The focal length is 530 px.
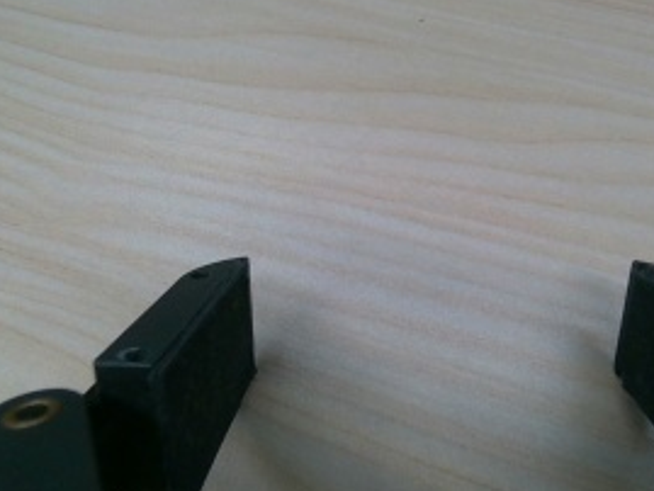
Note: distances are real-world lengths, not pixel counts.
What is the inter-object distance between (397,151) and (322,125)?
0.83 inches

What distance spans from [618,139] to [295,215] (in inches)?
3.27

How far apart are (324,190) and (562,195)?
5.6 cm

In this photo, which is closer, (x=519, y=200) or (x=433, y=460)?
(x=433, y=460)

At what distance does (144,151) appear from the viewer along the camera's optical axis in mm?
137

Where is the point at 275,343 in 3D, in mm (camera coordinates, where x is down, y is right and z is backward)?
(20, -10, -107)

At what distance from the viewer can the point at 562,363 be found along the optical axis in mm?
99

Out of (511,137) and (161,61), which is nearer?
(511,137)

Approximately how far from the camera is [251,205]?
0.413 ft

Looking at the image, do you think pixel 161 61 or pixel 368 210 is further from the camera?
pixel 161 61

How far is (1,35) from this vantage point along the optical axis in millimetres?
166

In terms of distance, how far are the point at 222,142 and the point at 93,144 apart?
33 millimetres

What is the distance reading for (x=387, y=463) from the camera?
9.3 cm

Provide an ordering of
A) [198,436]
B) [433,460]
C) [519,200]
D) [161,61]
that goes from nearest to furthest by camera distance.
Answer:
1. [198,436]
2. [433,460]
3. [519,200]
4. [161,61]

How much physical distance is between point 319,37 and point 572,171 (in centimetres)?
8.1

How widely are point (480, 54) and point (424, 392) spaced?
0.321 ft

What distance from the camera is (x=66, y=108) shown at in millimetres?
148

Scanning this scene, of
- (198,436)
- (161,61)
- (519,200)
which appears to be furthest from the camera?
(161,61)

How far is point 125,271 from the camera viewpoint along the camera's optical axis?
0.393 feet

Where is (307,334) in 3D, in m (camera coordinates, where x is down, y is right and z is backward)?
(0.018, -0.004, -0.108)

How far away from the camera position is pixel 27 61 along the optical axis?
0.521 feet

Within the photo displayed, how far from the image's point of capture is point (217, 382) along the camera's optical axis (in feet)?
0.251

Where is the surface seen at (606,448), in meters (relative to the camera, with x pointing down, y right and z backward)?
(0.037, 0.051, -0.090)
